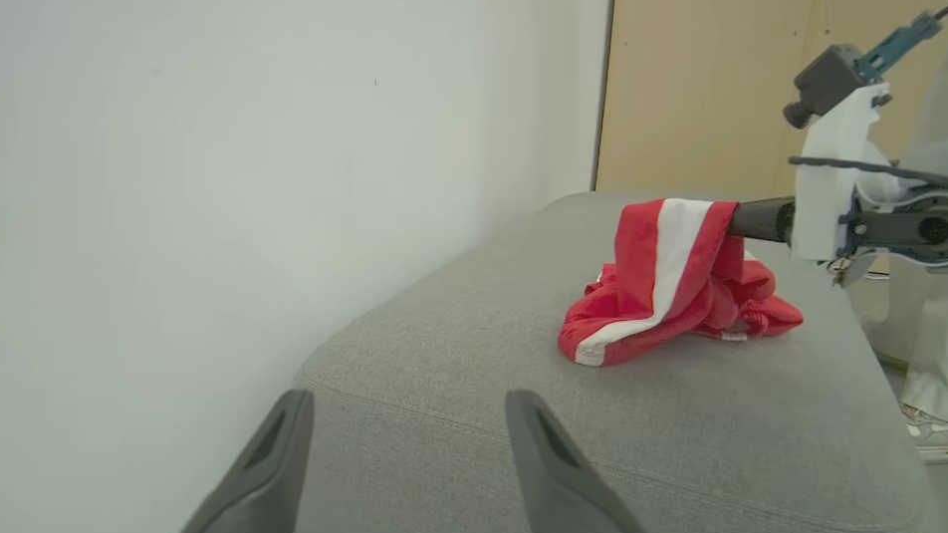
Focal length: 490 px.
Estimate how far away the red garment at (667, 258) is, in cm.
38.1
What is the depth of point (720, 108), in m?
1.456
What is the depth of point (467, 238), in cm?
102.6
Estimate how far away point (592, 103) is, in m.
1.542
